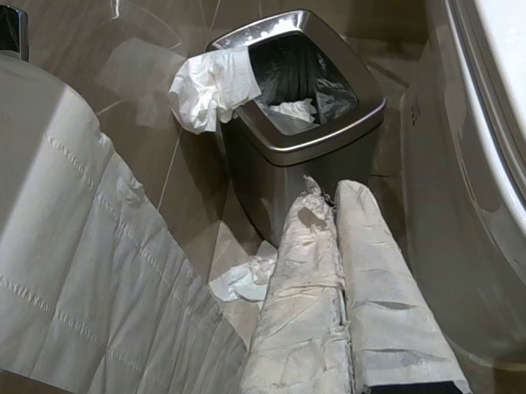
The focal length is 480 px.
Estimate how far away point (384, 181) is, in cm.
89.7
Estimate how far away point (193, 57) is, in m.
0.614
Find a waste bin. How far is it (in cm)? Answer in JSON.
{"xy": [283, 148], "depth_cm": 56.8}
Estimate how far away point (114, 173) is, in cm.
21.9
